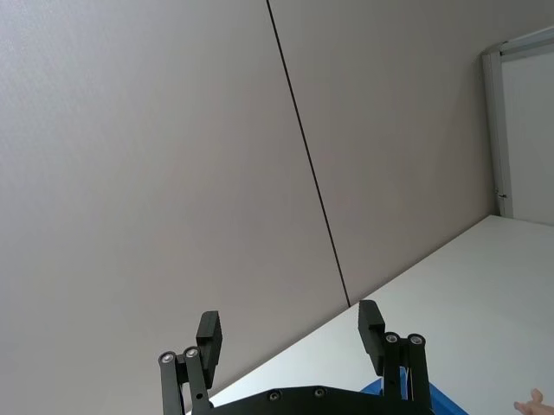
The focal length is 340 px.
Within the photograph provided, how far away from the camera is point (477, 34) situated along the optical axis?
0.662m

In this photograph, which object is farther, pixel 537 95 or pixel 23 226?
pixel 537 95

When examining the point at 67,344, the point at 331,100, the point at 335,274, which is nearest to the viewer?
the point at 67,344

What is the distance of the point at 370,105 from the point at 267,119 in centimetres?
19.3

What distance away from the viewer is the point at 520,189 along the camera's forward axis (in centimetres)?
68.7

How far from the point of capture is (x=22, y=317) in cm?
39.0

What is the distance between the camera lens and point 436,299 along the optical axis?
1.870 feet

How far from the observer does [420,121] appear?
2.075ft

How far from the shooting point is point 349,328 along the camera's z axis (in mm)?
566

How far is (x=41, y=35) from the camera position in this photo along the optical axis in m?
0.363

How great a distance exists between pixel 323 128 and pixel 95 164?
1.078 ft

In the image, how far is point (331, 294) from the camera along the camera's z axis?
1.967ft

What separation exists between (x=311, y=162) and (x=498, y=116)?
421mm

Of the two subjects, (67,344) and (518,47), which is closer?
(67,344)

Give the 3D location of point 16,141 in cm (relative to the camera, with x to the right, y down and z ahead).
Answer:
(-28.4, -6.6, 36.6)

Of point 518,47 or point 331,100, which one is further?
point 518,47

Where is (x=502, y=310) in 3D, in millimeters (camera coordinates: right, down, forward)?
(336, 163, 506)

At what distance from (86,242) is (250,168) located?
232 millimetres

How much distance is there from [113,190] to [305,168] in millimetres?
277

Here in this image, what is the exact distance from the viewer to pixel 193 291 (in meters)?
0.483

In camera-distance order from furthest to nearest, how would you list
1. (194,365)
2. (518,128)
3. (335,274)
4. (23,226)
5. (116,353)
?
(518,128), (335,274), (116,353), (23,226), (194,365)

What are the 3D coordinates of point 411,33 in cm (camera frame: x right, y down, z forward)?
(23.2, -29.5, 58.9)

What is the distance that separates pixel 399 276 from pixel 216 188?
0.401 metres
